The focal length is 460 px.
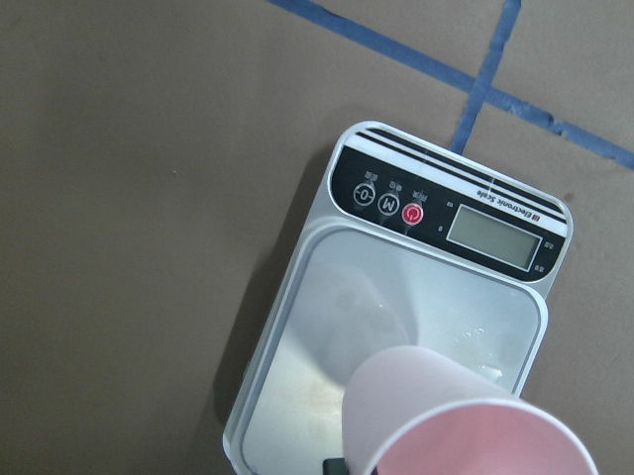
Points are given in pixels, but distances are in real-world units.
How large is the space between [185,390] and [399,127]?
197 millimetres

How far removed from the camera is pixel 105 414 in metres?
0.264

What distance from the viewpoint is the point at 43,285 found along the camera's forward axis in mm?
250

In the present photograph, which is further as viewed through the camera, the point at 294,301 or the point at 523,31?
the point at 523,31

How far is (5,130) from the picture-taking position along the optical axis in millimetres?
237

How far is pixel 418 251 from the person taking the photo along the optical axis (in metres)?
0.242

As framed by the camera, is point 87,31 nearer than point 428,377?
No

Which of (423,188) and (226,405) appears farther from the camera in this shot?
(226,405)

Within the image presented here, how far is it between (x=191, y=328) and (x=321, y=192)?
0.353ft

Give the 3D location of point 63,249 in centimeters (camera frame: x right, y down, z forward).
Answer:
(-13.7, 0.5, 24.9)

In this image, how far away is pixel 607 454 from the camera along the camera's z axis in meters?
0.316

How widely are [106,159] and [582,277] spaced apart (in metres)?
0.295

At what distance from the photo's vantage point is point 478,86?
0.269 metres

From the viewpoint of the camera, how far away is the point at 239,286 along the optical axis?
265mm

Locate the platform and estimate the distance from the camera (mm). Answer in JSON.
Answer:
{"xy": [327, 328], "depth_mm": 241}

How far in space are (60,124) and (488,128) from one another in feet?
0.781

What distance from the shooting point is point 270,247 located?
26.4 cm

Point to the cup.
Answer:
(466, 427)

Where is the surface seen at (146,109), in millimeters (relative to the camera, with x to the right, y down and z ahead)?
(-91, -70, 245)
